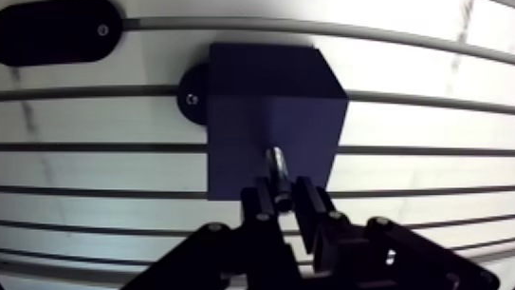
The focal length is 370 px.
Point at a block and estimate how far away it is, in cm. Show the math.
Position in the image: (273, 116)
Edge pixels: (207, 120), (342, 126)
Size in pixels = sqrt((342 - 207)^2 + (126 - 120)^2) = 135 px
Physical size ≈ 7.4 cm
Distance = focal length * physical size / size in pixels = 370 * 7.4 / 135 = 20.3 cm
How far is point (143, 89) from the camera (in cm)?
26.2
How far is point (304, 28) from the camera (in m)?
0.234
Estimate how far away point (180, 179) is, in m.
0.306
